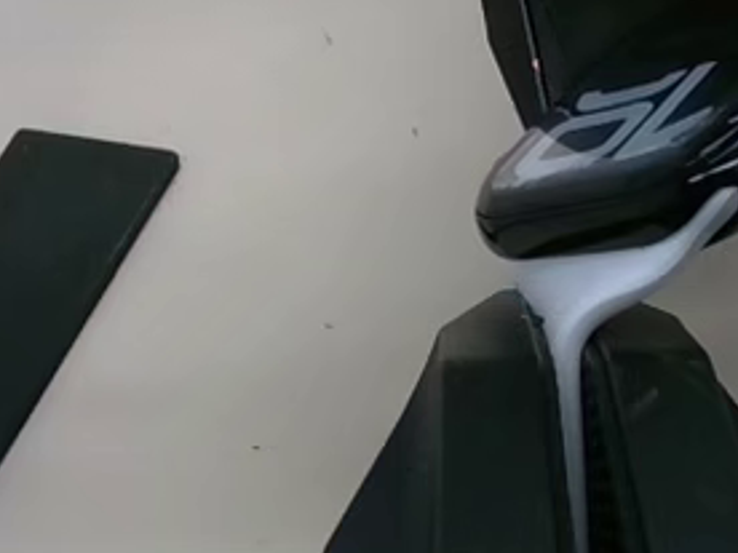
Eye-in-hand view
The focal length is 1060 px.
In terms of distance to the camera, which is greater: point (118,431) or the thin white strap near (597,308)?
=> point (118,431)
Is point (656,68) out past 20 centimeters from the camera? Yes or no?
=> No.
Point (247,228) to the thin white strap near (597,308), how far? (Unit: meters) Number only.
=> 0.158
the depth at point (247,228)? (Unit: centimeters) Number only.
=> 23.5
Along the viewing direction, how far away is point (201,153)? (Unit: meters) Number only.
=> 0.255
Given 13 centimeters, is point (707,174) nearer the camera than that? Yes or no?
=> Yes.
